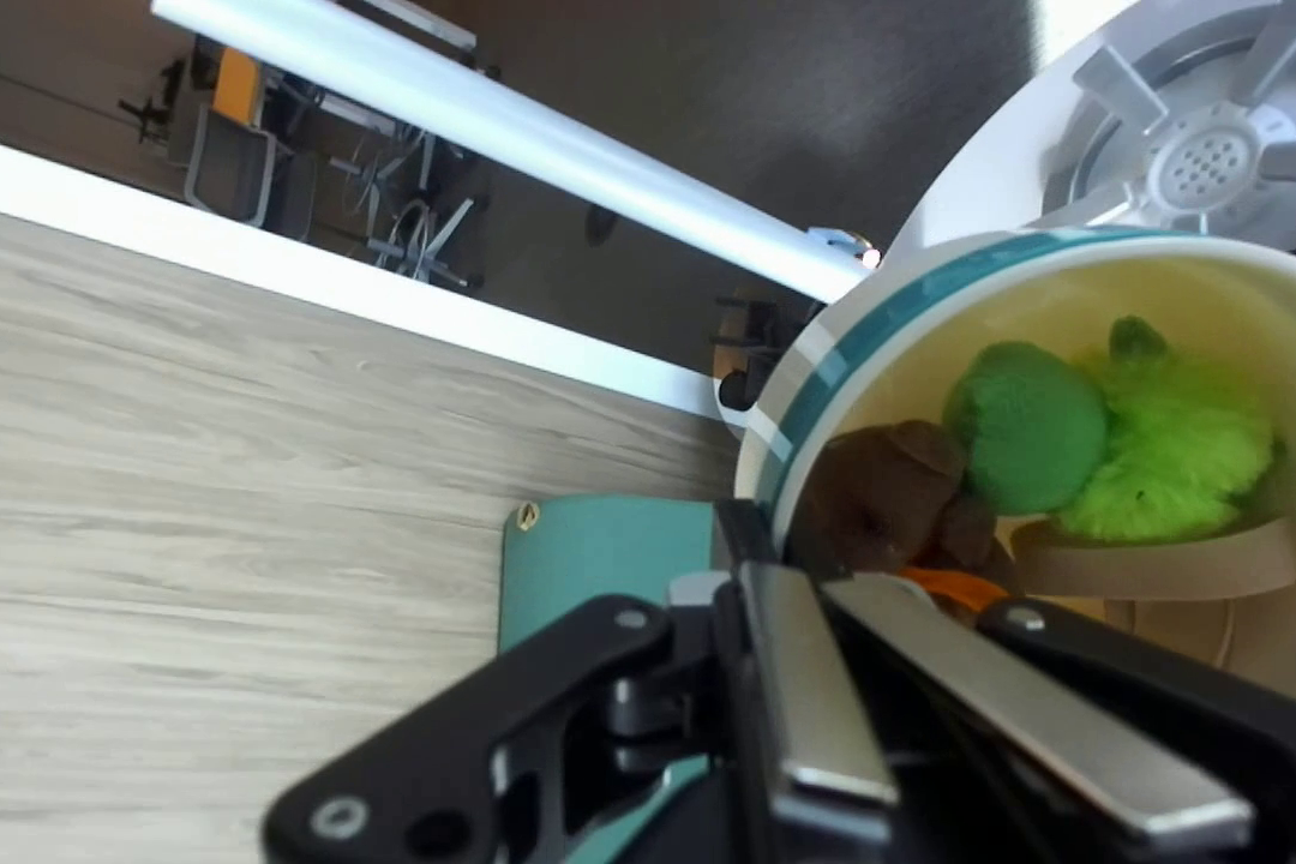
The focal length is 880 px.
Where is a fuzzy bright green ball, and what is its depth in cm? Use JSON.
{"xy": [1193, 436], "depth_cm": 16.9}
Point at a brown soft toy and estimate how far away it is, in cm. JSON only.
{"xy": [888, 505], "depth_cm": 17.4}
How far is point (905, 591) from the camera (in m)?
0.132
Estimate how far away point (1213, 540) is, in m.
0.168
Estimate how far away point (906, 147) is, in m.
2.063
